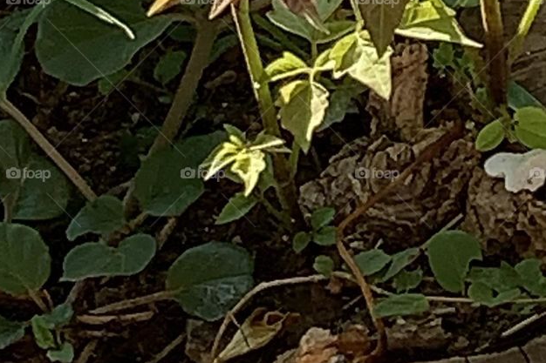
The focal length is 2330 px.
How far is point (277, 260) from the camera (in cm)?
100.6
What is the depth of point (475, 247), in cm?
93.7
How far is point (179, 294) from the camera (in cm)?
97.7
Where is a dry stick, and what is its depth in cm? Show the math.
Location: (371, 204)
Edges: (371, 358), (453, 126)
Size in pixels = sqrt((453 - 371)^2 + (358 - 126)^2) = 246 px
Actual size ≈ 10.1 cm
Depth = focal length * actual size / size in pixels = 2330 * 10.1 / 246 = 95.7 cm
